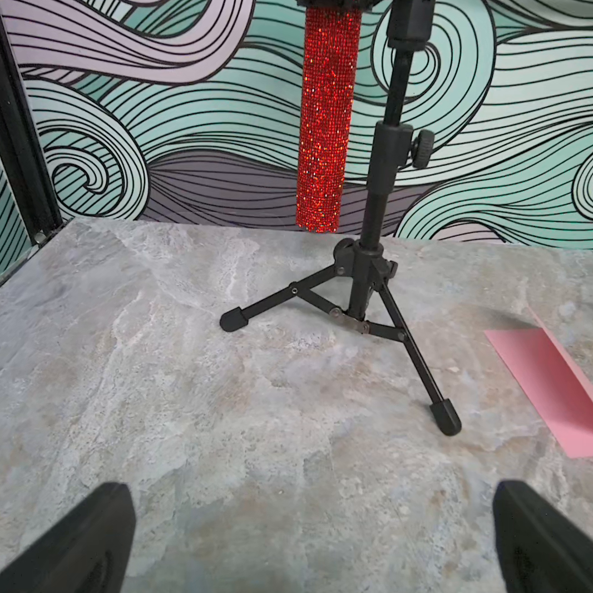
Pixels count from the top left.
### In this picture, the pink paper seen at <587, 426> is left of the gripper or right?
Right.

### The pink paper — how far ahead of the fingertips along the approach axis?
13.7 cm.

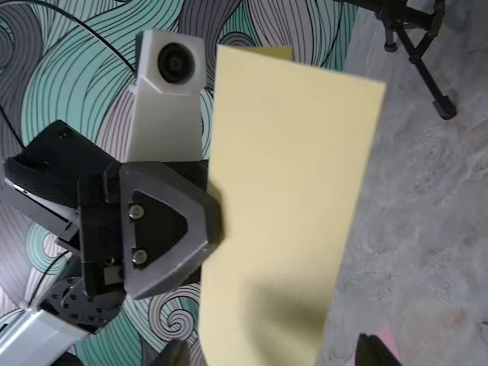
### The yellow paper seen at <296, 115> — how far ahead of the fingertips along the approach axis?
0.7 cm.

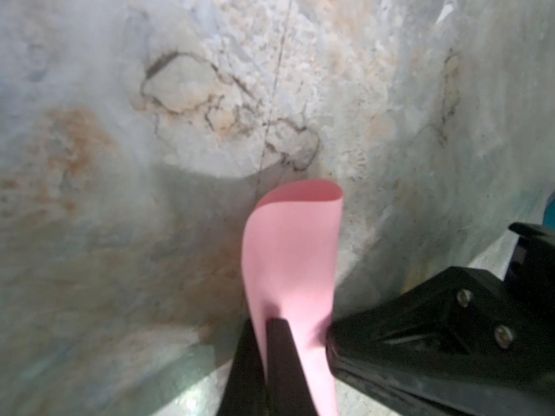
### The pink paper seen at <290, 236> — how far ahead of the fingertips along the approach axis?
1.4 cm.

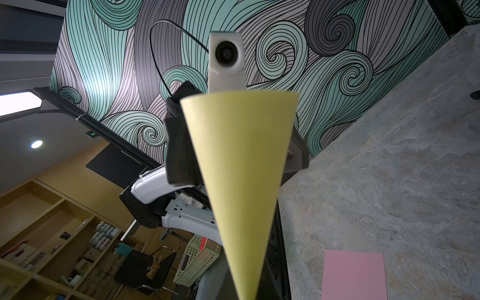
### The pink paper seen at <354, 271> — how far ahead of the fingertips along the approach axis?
13.1 cm.

